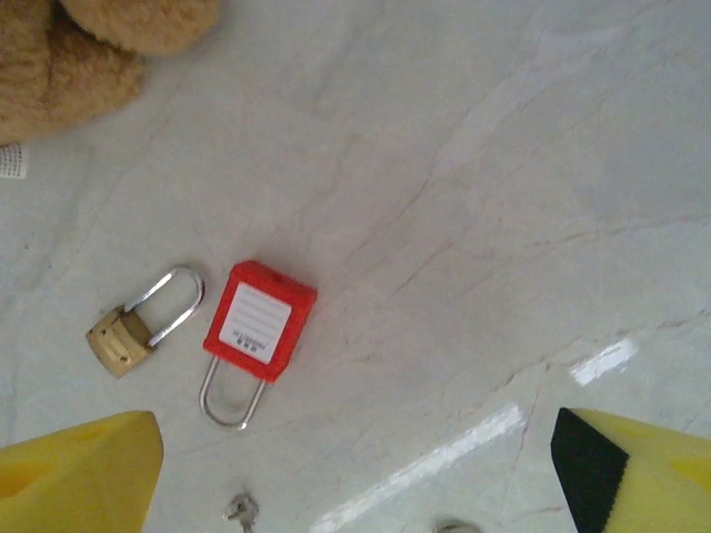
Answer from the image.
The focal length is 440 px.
Q: After mirroring the image left-to-right, would the brass padlock at (122,341) sit to the left or right of the red padlock at (264,305)? Format: JSON
A: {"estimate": "right"}
Q: Sweeping the teddy bear farther from the red padlock at (264,305): fingers go on which side of the teddy bear, left or right, in the camera view? Format: JSON
A: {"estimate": "right"}
